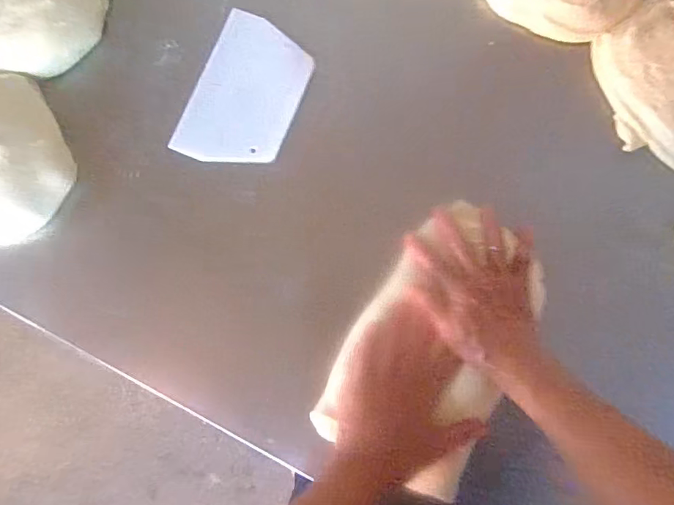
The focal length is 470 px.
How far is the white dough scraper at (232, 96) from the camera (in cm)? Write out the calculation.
Endpoints: (269, 21), (203, 163)
True span ≈ 18.7 cm
Apparent span = √((269 − 203)² + (163 − 21)²) = 157 px
Distance from the camera = focal length × true span / apparent span = 470 × 18.7 / 157 = 56.0 cm
